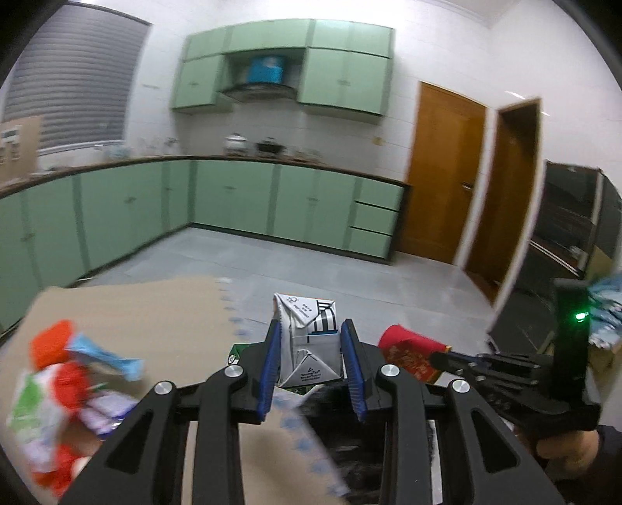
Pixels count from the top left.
[request] If I'm looking through this camera, how far away is pixel (317, 100) (feet)? Format: JSON
[reply] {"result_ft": 5.6}
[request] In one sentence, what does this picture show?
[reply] It shows a black and blue gripper holding a small package in a kitchen, with colourful packets lying nearby.
[request] In the actual world, pixel (465, 145) is how far from pixel (186, 346) (feet)? Format: JSON
[reply] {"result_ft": 9.4}
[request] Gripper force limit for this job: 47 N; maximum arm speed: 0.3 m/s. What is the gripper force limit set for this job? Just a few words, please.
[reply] 47 N
[request] Give an estimate of the distance between pixel (211, 305) and the point at (306, 333). Answer in feet. Format: JSON
[reply] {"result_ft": 1.2}
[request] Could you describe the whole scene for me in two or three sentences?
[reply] A gripper holds a small silver and white package above a table or board with a tan covering, where colourful crinkly packets lie on the left. Behind it is a kitchen with a curving run of cabinets, a dark countertop and a pale shiny floor. Brown doors stand on the right, and a hand holds part of the black device near the lower right corner.
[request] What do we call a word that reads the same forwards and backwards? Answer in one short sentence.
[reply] It is called a palindrome.
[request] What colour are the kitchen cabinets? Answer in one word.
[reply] Green
